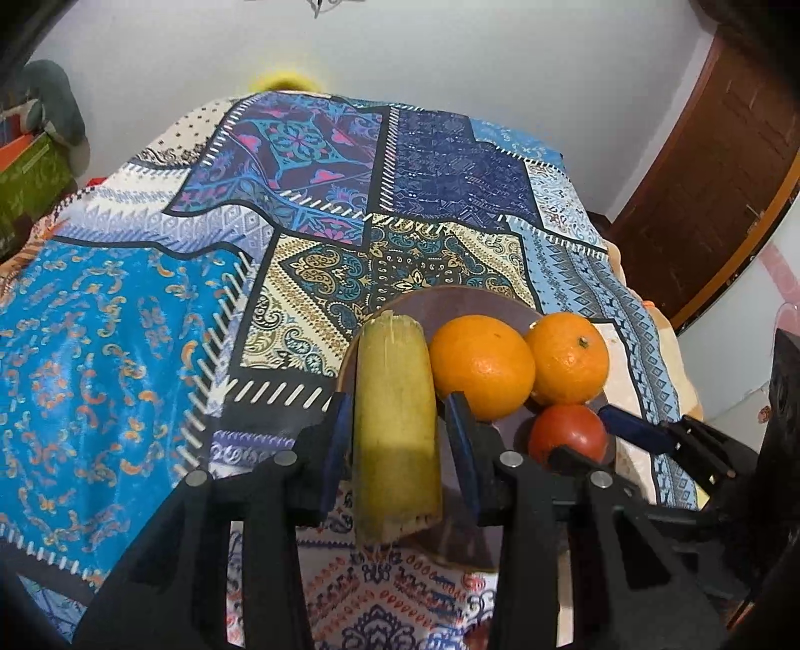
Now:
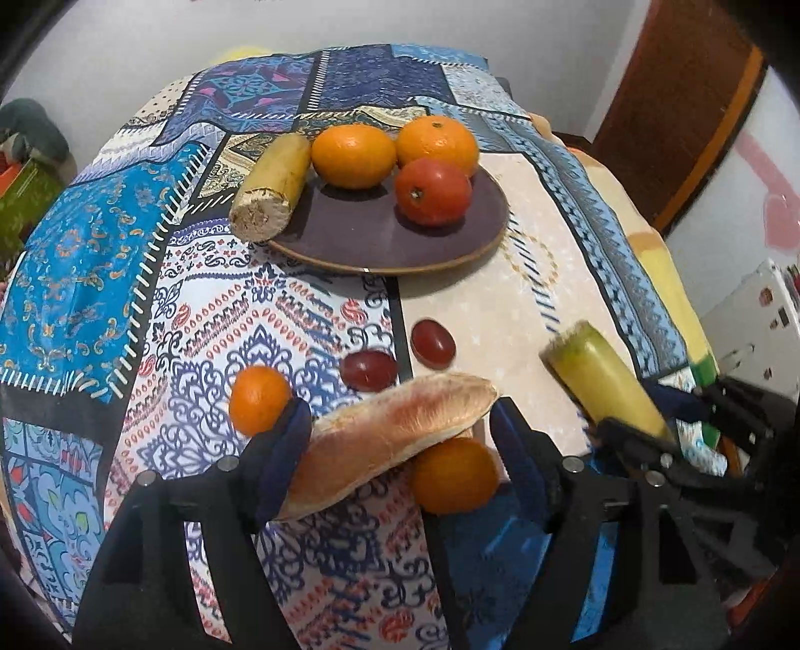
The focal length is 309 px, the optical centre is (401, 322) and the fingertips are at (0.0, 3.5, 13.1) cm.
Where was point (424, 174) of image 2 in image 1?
[567, 433]
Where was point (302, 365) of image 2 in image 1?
[425, 636]
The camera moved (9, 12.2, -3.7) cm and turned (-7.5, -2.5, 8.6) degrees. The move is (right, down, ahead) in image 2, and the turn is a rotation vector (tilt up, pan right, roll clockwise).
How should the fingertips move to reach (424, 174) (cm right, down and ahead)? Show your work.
In image 1: (567, 433)
Lens distortion: too large to triangulate
Depth ≈ 17.3 cm
Right of the camera ≈ 1.5 cm
Down from the camera ≈ -9.1 cm
From the fingertips = (right, down, depth) − fingertips = (1.5, -9.1, 17.3) − (0.0, 3.5, 13.1) = (1.5, -12.6, 4.2) cm
Would closing now pinch that exact spot? no
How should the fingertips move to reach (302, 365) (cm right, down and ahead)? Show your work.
In image 1: (425, 636)
Lens distortion: too large to triangulate
Depth ≈ 15.0 cm
Right of the camera ≈ -5.0 cm
Down from the camera ≈ 2.2 cm
From the fingertips = (right, down, depth) − fingertips = (-5.0, 2.2, 15.0) − (0.0, 3.5, 13.1) = (-5.0, -1.3, 1.9) cm
Would closing now pinch that exact spot? no
